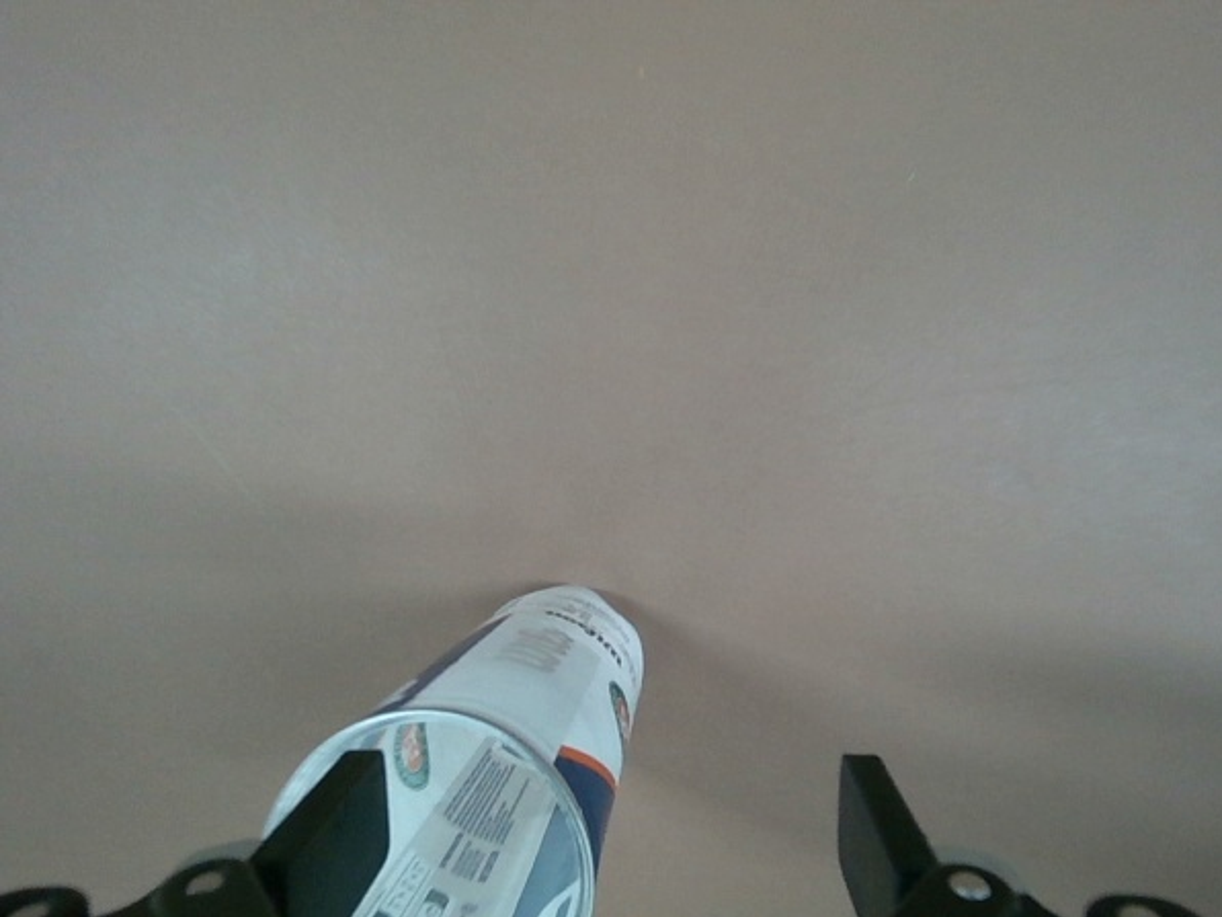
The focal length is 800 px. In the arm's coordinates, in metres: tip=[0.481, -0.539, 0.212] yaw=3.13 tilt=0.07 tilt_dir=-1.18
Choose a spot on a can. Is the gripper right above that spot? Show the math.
Can: at (503, 743)
Going straight down, the gripper lands at: (655, 621)
Error right in the picture: about -0.028 m
Error up in the picture: about 0.005 m, after correcting for the viewing angle (in raw pixels, the point is below the landing spot)
Picture right, in the arm's axes = (cos(yaw), sin(yaw)) = (cos(3.13), sin(3.13)) = (-1.000, 0.012)
Picture up, in the arm's axes = (-sin(yaw), cos(yaw)) = (-0.012, -1.000)
Move = error right * picture right + error up * picture up = -0.028 * (-1.000, 0.012) + 0.005 * (-0.012, -1.000) = (0.028, -0.005) m
New position = tip + move = (0.481, -0.539) + (0.028, -0.005) = (0.509, -0.544) m
Distance to move = sqrt(0.028^2 + (-0.005)^2) = 0.028 m
Lined up (within 0.02 m)? 0.028 >= 0.02, so no
